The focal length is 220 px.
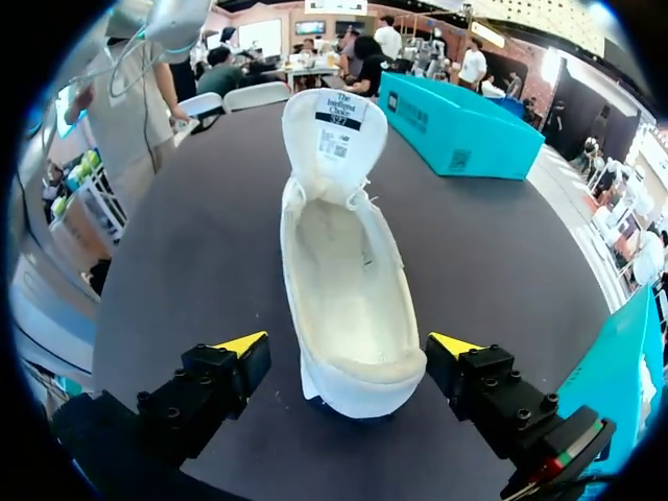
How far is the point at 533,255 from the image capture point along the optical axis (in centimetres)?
27.0

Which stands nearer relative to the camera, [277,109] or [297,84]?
[277,109]

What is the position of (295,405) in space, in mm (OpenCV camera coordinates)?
(-47, 133, 160)

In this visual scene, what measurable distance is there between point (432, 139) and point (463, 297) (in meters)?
0.299

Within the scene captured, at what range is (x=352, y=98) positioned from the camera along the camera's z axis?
125 mm

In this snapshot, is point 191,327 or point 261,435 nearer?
point 261,435

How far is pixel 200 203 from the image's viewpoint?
307 mm

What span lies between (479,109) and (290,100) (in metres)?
0.659

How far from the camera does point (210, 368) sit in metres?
0.062

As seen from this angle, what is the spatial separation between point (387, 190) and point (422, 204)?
0.058 meters

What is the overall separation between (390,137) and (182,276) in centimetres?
49.6

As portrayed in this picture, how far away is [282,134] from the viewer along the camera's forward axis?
45.5 centimetres

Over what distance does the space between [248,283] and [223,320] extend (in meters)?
0.052

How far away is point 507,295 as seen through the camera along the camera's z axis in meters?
0.228

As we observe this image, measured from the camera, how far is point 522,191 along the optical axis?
378mm

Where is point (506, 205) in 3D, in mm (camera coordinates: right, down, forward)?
(307, -100, 338)

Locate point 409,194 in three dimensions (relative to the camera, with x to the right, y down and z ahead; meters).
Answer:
(0.096, -0.098, 0.328)

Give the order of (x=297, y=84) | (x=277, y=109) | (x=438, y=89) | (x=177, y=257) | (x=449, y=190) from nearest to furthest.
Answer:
(x=177, y=257) < (x=449, y=190) < (x=438, y=89) < (x=277, y=109) < (x=297, y=84)

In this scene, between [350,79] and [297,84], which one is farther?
[297,84]

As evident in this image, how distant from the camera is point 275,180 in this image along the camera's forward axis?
1.115ft

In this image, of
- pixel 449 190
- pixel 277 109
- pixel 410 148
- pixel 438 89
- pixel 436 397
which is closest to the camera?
pixel 436 397

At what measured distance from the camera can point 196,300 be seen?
211 mm

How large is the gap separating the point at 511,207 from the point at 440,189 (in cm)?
16.3
